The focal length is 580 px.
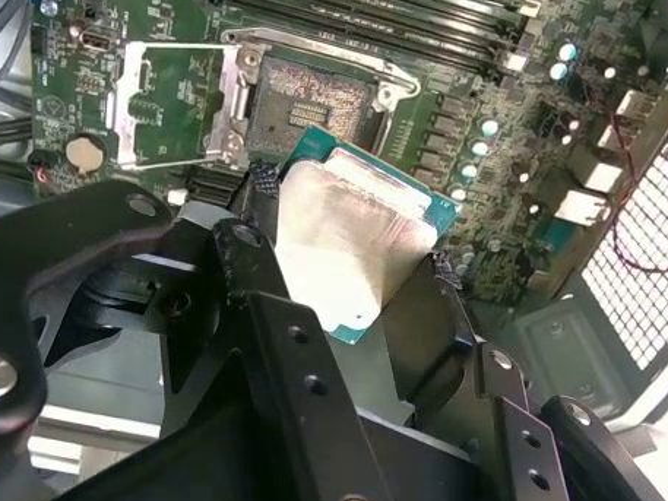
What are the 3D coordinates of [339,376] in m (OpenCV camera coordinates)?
(0.001, 0.018, 0.080)

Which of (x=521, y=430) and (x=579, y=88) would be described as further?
(x=579, y=88)

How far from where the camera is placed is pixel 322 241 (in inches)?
5.66

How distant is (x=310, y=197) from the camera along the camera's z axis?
0.464 ft

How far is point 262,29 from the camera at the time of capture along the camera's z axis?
281 millimetres

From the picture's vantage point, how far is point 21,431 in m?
0.058

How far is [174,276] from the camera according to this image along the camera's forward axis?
102mm

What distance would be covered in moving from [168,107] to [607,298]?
0.245 metres

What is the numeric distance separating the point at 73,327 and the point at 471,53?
0.248 m

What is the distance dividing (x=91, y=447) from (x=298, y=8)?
21.7 centimetres

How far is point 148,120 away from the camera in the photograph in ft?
1.007

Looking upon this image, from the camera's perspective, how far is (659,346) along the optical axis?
25.5 centimetres

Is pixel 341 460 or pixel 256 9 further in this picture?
pixel 256 9

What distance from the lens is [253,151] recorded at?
0.314 meters

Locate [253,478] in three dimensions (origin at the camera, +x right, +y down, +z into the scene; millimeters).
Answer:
(-10, 27, 68)

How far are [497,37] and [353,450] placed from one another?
0.262 meters

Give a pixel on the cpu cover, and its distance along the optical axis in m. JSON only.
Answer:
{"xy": [177, 107], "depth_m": 0.303}
